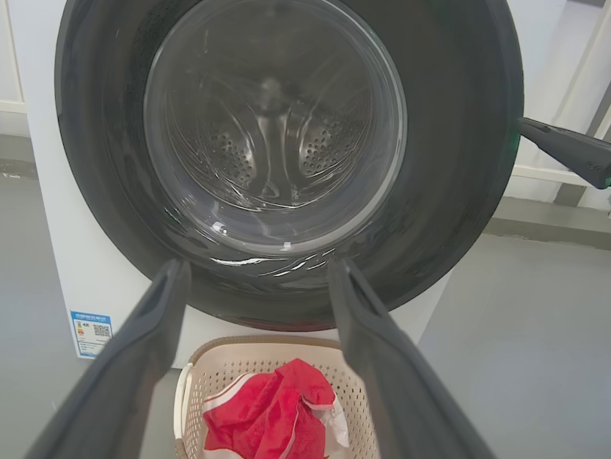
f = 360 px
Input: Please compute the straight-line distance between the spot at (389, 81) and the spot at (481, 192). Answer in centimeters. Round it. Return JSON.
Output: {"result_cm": 15}
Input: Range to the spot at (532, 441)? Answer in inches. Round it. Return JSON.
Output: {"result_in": 26}
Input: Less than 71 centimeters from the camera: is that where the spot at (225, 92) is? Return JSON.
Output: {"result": true}
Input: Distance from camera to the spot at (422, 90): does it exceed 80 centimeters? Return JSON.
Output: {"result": false}
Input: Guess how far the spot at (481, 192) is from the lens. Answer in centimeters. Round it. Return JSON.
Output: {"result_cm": 37}
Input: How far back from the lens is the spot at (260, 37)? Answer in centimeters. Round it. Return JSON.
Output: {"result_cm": 37}
